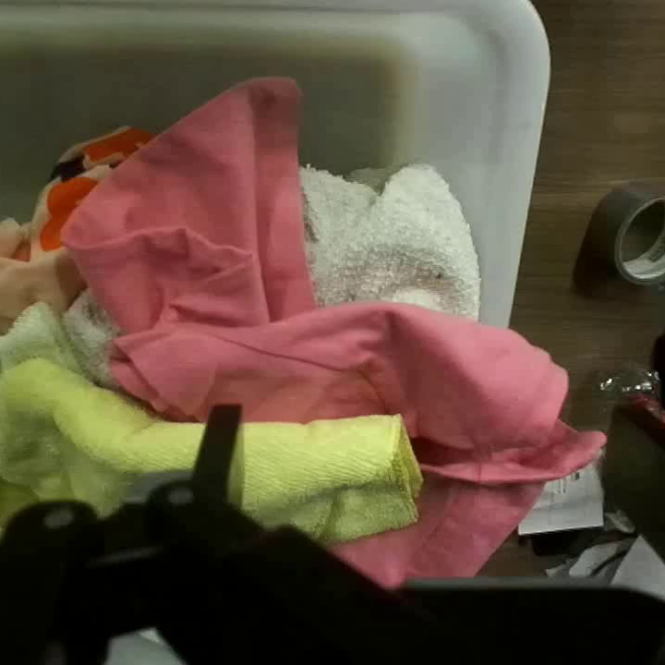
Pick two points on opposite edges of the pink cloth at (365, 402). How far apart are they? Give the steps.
True span ≈ 24.0 cm
Endpoints: (133, 155), (498, 544)
Apparent span = √((498 - 133)² + (544 - 155)²) = 533 px
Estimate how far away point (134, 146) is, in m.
0.302
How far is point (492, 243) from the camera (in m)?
0.267
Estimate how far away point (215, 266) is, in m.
0.263
